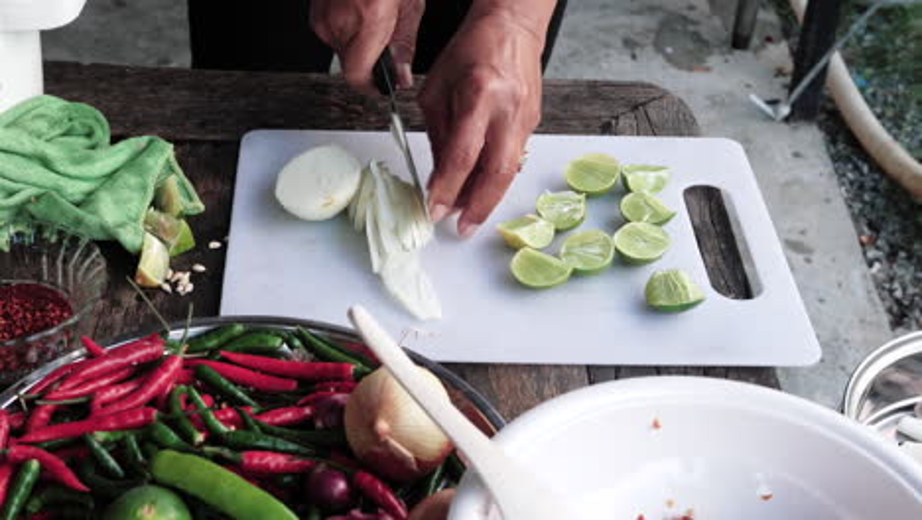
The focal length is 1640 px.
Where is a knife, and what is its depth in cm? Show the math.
Pixel: (395, 117)
Endpoints: (381, 54), (426, 215)
Apparent span = √((426 − 381)² + (215 − 54)²) = 167 px
Actual span ≈ 12.8 cm
Depth = focal length × actual span / apparent span = 1640 × 12.8 / 167 = 125.7 cm
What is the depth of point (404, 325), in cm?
116.6
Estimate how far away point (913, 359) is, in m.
1.055
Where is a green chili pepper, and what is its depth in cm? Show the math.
Pixel: (263, 442)
Endpoints: (221, 436), (316, 452)
Apparent span = √((316 − 221)² + (452 − 436)²) = 96 px
Actual span ≈ 5.9 cm
Depth = focal length × actual span / apparent span = 1640 × 5.9 / 96 = 100.8 cm
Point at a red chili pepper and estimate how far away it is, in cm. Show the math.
Pixel: (93, 426)
Endpoints: (20, 440), (156, 414)
Apparent span = √((156 − 20)² + (440 − 414)²) = 138 px
Actual span ≈ 8.5 cm
Depth = focal length × actual span / apparent span = 1640 × 8.5 / 138 = 101.0 cm
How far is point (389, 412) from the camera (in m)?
0.961
